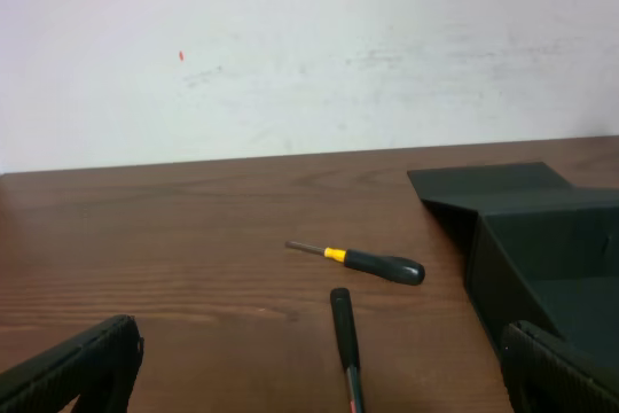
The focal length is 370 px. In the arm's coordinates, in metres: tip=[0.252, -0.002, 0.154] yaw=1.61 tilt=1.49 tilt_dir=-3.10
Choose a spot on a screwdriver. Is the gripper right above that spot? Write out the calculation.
Screwdriver: pixel (400, 270)
Going straight down, the gripper lands: below the picture
Error right in the picture ~ 0.062 m
Error up in the picture ~ 0.201 m
Picture right, in the arm's axes = (cos(yaw), sin(yaw)) = (cos(1.61), sin(1.61)) = (-0.039, 0.999)
Picture up, in the arm's axes = (-sin(yaw), cos(yaw)) = (-0.999, -0.039)
Move = error right * picture right + error up * picture up = 0.062 * (-0.039, 0.999) + 0.201 * (-0.999, -0.039) = (-0.203, 0.054) m
Goal = tip + move = (0.252, -0.002) + (-0.203, 0.054) = (0.049, 0.052) m
Distance to move = sqrt((-0.203)**2 + 0.054**2) = 0.210 m
Lined up (within 0.02 m)? 0.210 >= 0.02, so no
